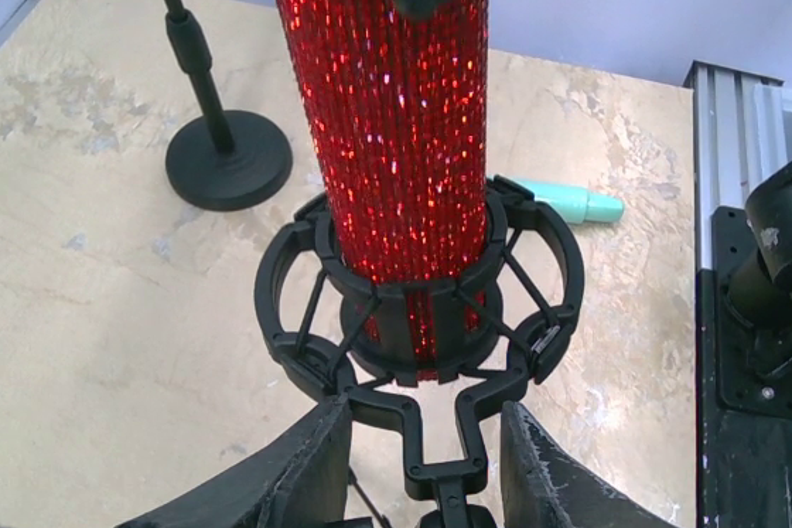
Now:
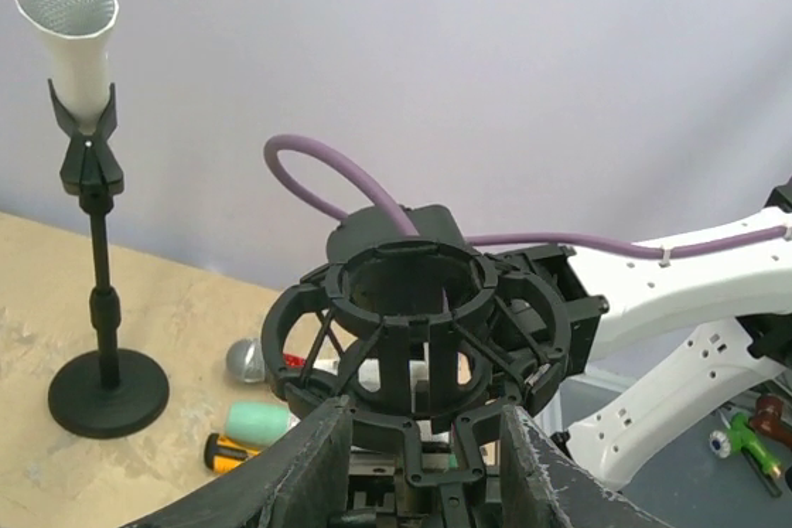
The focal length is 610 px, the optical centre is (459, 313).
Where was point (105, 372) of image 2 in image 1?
[216, 135]
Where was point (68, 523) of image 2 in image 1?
[201, 297]
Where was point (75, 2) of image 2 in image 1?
out of view
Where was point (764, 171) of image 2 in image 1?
out of view
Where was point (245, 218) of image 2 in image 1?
out of view
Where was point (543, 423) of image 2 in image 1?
[760, 174]
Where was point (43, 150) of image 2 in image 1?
out of view
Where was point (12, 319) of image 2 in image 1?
[122, 89]
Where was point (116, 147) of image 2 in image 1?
out of view
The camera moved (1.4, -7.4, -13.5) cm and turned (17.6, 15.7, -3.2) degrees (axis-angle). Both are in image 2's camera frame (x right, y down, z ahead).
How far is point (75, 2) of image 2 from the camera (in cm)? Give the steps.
Same point in image 1: out of view, so can't triangulate
Depth by eye ≈ 33.4 cm
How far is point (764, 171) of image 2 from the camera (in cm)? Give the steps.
Same point in image 1: out of view, so can't triangulate
Depth by eye ≈ 72.1 cm
